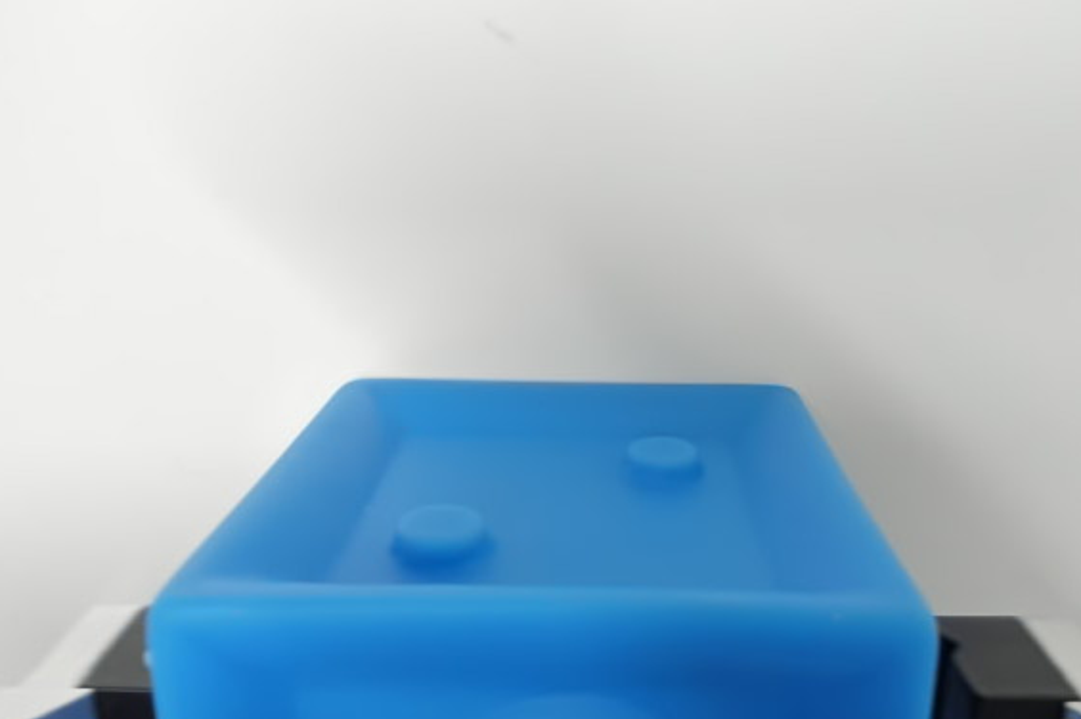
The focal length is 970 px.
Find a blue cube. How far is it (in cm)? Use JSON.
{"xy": [502, 610], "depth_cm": 6.9}
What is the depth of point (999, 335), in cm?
11.2
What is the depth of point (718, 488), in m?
0.092
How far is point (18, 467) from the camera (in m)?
0.117
